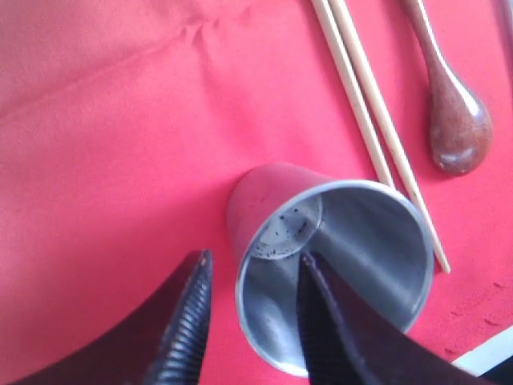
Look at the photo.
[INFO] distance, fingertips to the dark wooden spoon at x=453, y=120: 16.6 cm.
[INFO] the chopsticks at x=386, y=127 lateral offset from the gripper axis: Right 7.2 cm.
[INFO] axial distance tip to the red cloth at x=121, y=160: 8.3 cm.
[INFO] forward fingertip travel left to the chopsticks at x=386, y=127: 11.6 cm.
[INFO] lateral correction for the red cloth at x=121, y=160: Left.
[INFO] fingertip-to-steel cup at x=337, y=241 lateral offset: Right 4.2 cm.
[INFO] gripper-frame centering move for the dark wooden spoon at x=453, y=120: Right 11.1 cm, up 2.1 cm.
